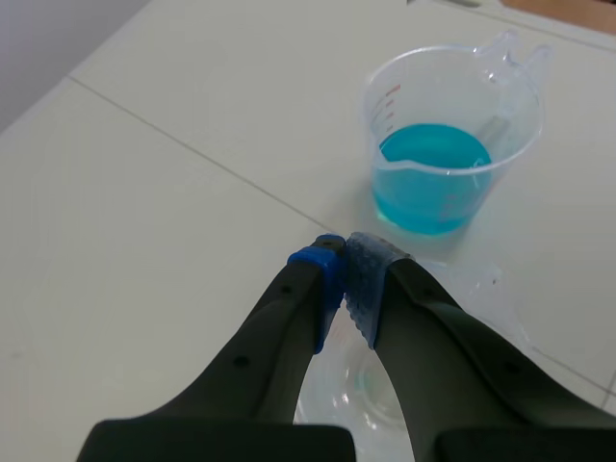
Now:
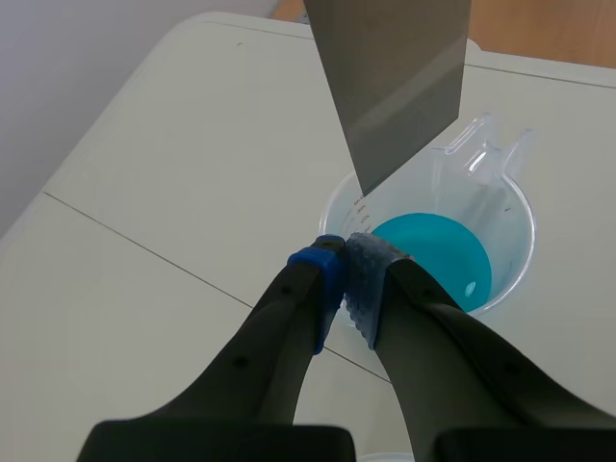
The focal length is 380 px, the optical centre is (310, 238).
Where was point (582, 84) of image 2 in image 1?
[593, 47]
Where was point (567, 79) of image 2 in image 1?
[580, 41]
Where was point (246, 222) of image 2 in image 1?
[271, 125]
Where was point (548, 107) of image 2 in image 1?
[559, 63]
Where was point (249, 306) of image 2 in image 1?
[266, 195]
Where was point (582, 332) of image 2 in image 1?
[560, 243]
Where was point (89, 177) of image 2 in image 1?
[118, 69]
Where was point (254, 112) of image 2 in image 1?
[289, 32]
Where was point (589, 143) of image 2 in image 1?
[590, 96]
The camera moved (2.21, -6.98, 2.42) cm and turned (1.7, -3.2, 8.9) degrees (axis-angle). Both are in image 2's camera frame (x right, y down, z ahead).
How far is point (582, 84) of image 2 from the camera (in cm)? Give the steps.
Match in image 1: (593, 47)
Lens distortion: small
With the camera's turn undone = (593, 47) rotated by (-1.7, 3.2, -8.9) degrees = (589, 9)
Parallax in y = 9 − 84 = -75 px
Pixels from centre = 9 − 238 = -229 px
Depth = (focal length × move down − pixels from centre × move ahead) / parallax = (380 × (-6.98) − (-229) × 2.42) / (-75) = (-2652.4 − (-554.18)) / (-75) = -2098.22 / (-75) = 28.0 cm
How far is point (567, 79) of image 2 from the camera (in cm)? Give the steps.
Match in image 1: (580, 41)
Lens distortion: small
With the camera's turn undone = (580, 41) rotated by (-1.7, 3.2, -8.9) degrees = (574, 6)
Parallax in y = 6 − 79 = -73 px
Pixels from centre = 6 − 238 = -232 px
Depth = (focal length × move down − pixels from centre × move ahead) / parallax = (380 × (-6.98) − (-232) × 2.42) / (-73) = (-2652.4 − (-561.44)) / (-73) = -2090.96 / (-73) = 28.6 cm
